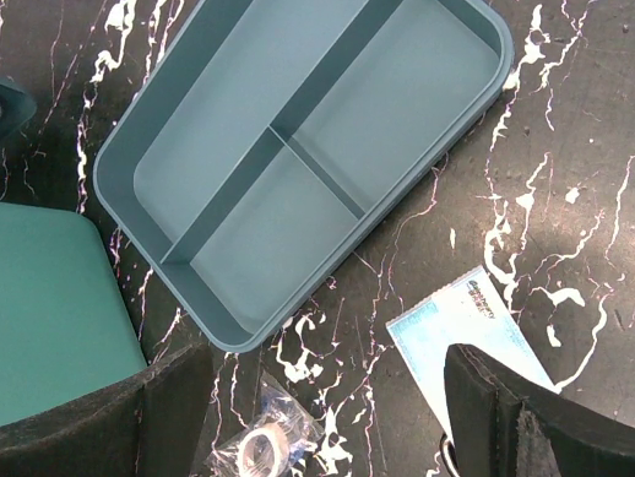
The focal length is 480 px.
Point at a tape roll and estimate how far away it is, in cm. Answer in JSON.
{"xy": [253, 473], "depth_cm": 28.6}
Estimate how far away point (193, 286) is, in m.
0.289
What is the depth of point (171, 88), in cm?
28.6
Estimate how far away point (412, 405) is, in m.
0.261
